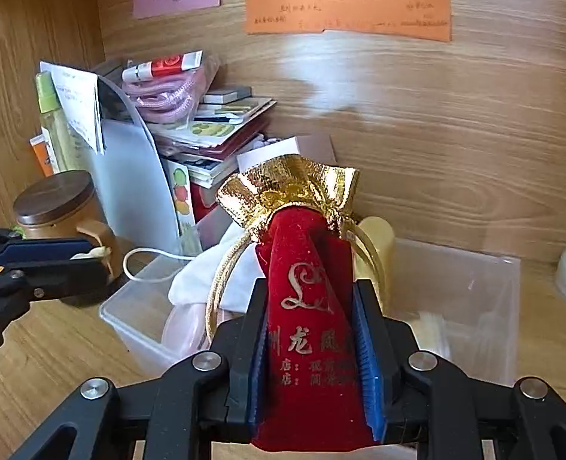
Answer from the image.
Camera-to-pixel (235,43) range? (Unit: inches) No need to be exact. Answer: 14 in
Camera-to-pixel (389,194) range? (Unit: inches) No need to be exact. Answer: 15 in
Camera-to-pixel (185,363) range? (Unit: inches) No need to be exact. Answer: 3 in
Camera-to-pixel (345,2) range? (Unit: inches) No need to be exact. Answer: 11 in
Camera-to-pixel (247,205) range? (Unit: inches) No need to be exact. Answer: 5 in
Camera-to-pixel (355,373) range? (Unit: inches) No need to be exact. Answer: 3 in
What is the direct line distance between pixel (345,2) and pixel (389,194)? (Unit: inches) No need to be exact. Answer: 8 in
